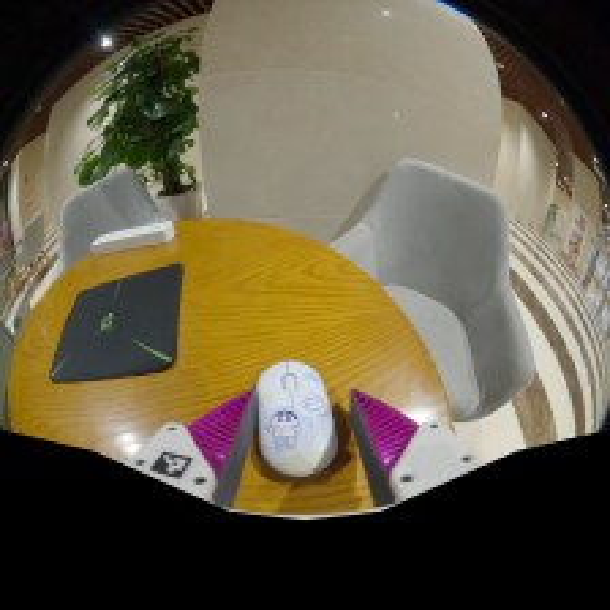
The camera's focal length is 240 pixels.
distance from camera to the point at <156, 371>?
A) 2.2 cm
B) 21.0 cm
C) 9.9 cm
D) 4.7 cm

B

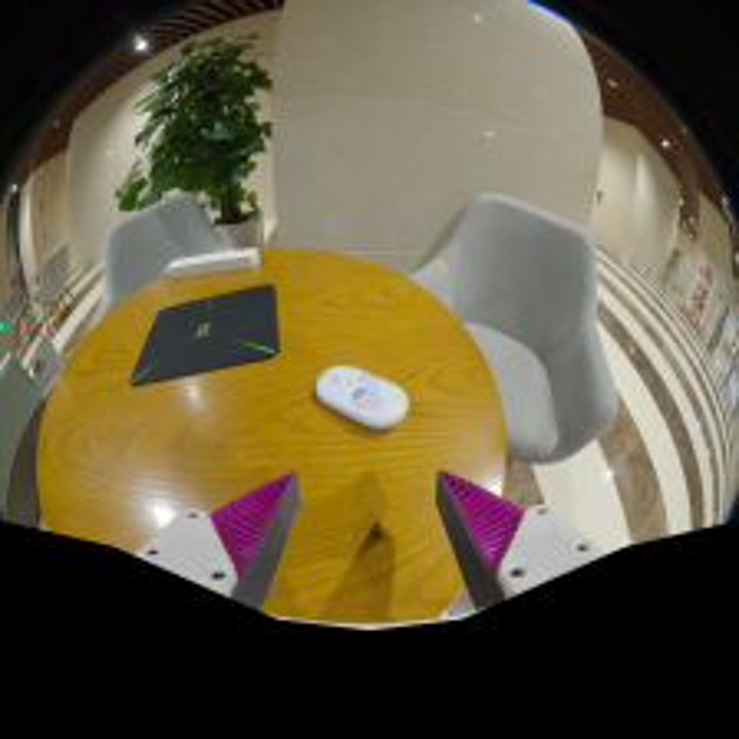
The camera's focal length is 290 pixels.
distance from camera to the point at <354, 447>?
A) 59.9 cm
B) 29.1 cm
C) 123.1 cm
D) 253.0 cm

B

